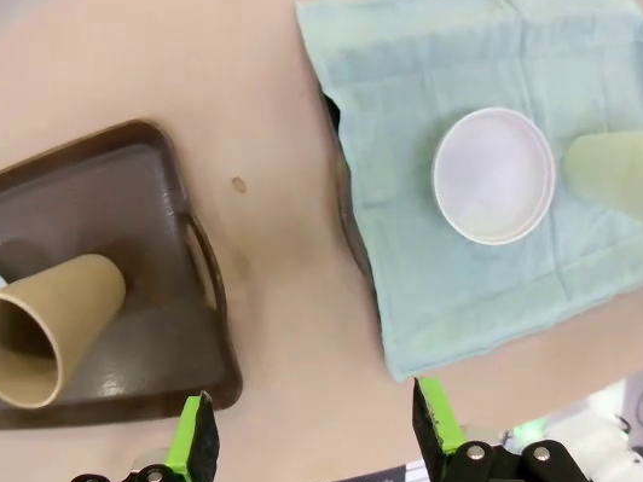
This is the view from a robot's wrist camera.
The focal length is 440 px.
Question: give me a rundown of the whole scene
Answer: A dark brown tray with a tan cup lying on its side is on the left of a pale pinkish-beige surface. On the right, a light blue-green cloth holds a round white dish and a pale green cup-like object, with a dark edge showing from under the cloth. Two gripper fingers with bright green on them reach in from the bottom.

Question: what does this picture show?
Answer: A view from a gripper over a pale surface with a brown tray and tan cup on one side and a blue-green cloth with a white dish and a pale green object on the other.

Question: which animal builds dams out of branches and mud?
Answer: the beaver

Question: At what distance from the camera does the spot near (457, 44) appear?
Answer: 34.8 centimetres.

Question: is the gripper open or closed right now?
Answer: The gripper is open, with a wide gap between its two fingers.

